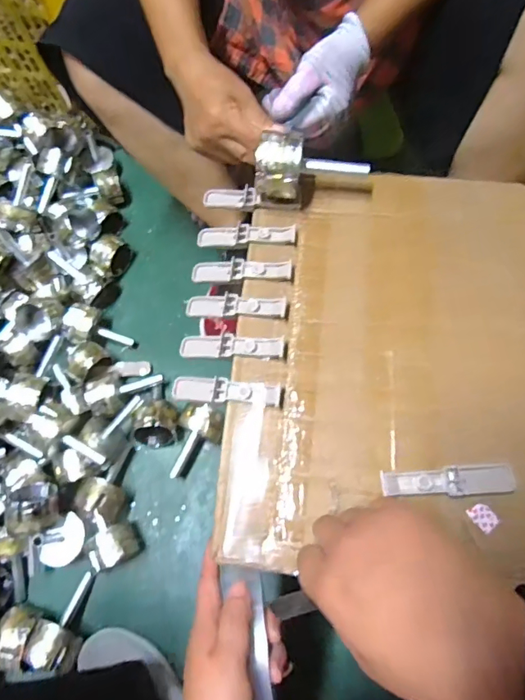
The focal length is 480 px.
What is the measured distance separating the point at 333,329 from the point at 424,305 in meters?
0.083

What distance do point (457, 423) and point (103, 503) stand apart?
1.478 ft

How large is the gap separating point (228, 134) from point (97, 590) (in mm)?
598

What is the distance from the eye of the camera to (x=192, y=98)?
45.3 centimetres

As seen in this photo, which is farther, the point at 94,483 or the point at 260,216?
the point at 94,483

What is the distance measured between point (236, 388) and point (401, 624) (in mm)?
215

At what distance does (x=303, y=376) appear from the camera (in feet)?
1.394

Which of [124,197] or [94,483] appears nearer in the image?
[94,483]

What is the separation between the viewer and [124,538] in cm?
63.2

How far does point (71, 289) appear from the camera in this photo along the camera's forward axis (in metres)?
0.746

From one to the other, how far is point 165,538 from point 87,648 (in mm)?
148

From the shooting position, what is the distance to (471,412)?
0.410 meters

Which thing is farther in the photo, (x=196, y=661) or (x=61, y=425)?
(x=61, y=425)

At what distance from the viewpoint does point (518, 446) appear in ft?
1.319

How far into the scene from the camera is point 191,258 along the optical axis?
2.622ft

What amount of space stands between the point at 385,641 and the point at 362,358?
224 millimetres

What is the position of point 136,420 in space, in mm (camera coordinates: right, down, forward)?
(-172, 93, 659)

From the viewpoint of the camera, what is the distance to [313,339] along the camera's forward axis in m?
0.438

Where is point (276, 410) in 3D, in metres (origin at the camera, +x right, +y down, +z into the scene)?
(0.011, 0.049, 0.414)

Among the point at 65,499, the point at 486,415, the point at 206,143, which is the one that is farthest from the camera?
the point at 65,499

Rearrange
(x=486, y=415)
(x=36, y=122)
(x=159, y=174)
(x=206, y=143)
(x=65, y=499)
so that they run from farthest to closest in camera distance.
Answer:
(x=36, y=122) → (x=65, y=499) → (x=159, y=174) → (x=206, y=143) → (x=486, y=415)

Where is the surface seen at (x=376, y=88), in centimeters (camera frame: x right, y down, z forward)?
(14.3, -32.8, 57.9)

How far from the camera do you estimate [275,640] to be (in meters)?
0.381
